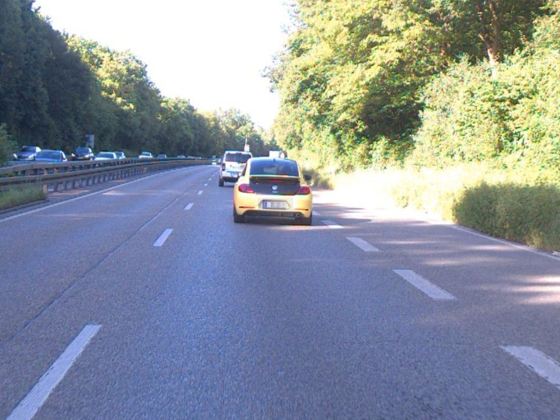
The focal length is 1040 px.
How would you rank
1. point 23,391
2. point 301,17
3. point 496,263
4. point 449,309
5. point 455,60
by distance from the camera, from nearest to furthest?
point 23,391, point 449,309, point 496,263, point 455,60, point 301,17

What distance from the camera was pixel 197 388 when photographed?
695 centimetres

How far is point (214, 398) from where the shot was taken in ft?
21.8

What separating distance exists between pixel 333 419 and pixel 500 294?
6331mm

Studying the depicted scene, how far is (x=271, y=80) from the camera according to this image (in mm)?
76700

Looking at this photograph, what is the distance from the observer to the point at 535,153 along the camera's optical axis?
121ft

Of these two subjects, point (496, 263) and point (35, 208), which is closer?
point (496, 263)

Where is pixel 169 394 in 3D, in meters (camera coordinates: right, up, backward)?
(-0.71, -1.12, -6.72)

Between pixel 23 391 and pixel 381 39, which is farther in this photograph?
pixel 381 39

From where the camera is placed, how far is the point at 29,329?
8953mm

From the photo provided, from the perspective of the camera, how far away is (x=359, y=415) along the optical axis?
20.6ft

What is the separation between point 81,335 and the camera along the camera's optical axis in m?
8.72

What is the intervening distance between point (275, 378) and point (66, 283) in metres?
5.20

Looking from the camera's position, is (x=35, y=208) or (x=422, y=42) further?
(x=422, y=42)

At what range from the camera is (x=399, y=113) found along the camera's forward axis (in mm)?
62415

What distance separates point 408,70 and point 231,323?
46675 mm

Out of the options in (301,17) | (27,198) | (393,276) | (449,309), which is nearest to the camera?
(449,309)

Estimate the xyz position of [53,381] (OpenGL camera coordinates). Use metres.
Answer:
(-1.52, -1.09, -7.03)

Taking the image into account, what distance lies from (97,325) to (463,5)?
128 feet

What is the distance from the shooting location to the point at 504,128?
41103 millimetres

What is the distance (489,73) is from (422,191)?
1708 centimetres

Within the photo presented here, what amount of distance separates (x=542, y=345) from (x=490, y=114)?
106 ft

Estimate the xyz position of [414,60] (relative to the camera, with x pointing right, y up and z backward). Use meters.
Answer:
(6.76, 7.19, -52.39)
